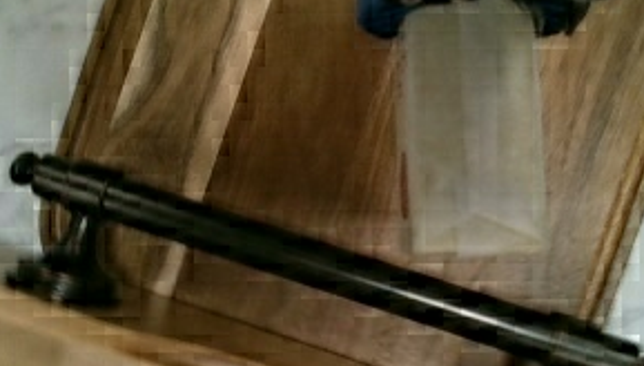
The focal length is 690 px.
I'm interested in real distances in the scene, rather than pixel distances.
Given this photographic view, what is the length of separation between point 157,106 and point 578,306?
0.255 metres

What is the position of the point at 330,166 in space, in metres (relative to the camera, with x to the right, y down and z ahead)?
(0.005, -0.009, 0.378)

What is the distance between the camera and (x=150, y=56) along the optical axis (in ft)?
1.291

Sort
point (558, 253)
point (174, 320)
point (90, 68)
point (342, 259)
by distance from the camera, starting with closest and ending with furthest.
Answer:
point (342, 259)
point (174, 320)
point (558, 253)
point (90, 68)

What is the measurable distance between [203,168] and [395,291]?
0.140 m

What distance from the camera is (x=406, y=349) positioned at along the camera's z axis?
0.373 m

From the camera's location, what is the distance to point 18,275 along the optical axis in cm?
30.9

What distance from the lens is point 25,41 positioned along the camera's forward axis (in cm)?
41.9

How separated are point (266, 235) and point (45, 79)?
0.193 m

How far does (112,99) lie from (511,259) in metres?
0.239

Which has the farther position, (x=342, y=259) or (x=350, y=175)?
(x=350, y=175)

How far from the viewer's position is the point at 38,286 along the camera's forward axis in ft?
0.999

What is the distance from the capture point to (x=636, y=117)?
0.367 m

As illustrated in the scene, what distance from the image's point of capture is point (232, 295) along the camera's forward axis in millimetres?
385

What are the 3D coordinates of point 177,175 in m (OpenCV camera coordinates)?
(-0.082, -0.004, 0.389)

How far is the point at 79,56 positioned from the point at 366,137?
0.181 m

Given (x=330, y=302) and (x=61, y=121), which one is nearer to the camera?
(x=330, y=302)

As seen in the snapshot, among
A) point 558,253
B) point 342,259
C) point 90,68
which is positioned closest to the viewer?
point 342,259

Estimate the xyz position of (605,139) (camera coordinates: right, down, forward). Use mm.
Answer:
(150, -23, 366)

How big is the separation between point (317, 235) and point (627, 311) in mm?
175

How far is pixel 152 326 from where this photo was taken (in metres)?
0.311

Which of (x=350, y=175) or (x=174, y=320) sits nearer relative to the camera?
(x=174, y=320)

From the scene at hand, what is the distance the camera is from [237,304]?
384 millimetres
